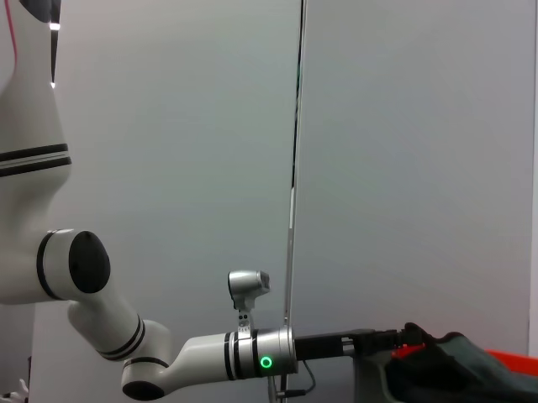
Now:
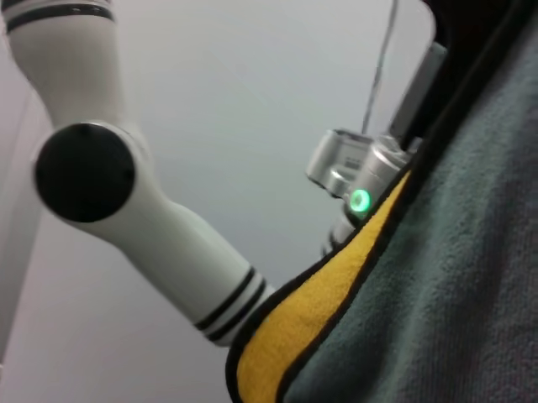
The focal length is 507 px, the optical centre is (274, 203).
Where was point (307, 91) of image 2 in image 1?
[250, 137]
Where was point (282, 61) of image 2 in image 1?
[227, 116]
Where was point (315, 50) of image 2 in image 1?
[252, 104]
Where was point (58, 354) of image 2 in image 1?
[79, 386]
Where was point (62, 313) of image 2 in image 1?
[77, 352]
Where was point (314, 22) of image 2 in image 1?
[247, 80]
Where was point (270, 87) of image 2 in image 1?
[220, 138]
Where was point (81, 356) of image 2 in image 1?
[99, 384]
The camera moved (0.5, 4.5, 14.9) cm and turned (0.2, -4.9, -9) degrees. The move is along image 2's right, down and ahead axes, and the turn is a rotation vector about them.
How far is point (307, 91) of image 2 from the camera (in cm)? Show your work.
Match in image 1: (250, 137)
Lens distortion: small
With the camera's turn undone = (250, 137) rotated by (-0.2, 4.9, 9) degrees = (304, 139)
Disparity in y = 139 − 91 = 48 px
Pixels from centre = 139 − 203 = -64 px
Depth = (focal length × move down − pixels from centre × move ahead) / disparity = (507 × 4.5 − (-64) × 14.9) / 48 = (2281.5 − (-953.6)) / 48 = 3235.1 / 48 = 67.4 cm
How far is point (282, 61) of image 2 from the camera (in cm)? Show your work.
Match in image 1: (227, 116)
Lens distortion: small
With the camera's turn undone = (227, 116) rotated by (-0.2, 4.9, 9) degrees = (284, 115)
Disparity in y = 115 − 61 = 54 px
Pixels from centre = 115 − 203 = -88 px
Depth = (focal length × move down − pixels from centre × move ahead) / disparity = (507 × 4.5 − (-88) × 14.9) / 54 = (2281.5 − (-1311.2)) / 54 = 3592.7 / 54 = 66.5 cm
